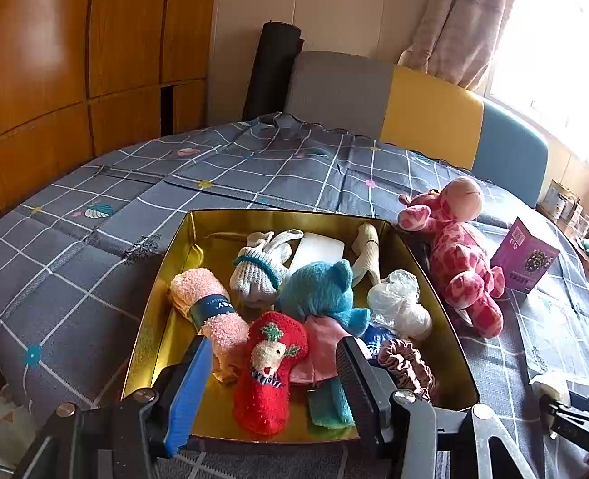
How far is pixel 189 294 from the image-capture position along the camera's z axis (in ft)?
0.796

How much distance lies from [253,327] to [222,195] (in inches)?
12.77

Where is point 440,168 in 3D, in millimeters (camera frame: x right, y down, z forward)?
(471, -235, 792)

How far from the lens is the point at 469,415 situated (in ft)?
0.195

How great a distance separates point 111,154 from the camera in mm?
615

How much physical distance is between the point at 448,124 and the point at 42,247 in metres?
1.198

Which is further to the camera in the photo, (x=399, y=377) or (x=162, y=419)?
(x=399, y=377)

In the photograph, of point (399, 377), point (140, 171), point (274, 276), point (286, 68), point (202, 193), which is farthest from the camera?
point (286, 68)

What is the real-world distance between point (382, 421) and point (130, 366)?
0.171 meters

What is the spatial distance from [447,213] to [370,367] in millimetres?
401

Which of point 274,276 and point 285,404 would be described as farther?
point 274,276

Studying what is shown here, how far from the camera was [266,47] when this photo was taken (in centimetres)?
98.3

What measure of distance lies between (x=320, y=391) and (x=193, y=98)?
1350 mm

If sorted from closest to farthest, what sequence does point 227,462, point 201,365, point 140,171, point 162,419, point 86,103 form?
point 162,419 < point 201,365 < point 227,462 < point 140,171 < point 86,103

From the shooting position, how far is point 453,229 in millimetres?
344

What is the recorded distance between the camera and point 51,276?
26.3 centimetres

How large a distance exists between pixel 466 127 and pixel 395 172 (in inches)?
18.82

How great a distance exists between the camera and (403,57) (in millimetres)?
938

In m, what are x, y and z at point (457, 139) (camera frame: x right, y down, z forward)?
(0.609, -0.386, 0.868)

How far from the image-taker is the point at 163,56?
860 mm

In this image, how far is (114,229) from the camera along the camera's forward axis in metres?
0.361

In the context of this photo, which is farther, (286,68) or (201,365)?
(286,68)

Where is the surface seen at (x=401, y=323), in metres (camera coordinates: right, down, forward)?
(0.105, 0.078, 0.248)
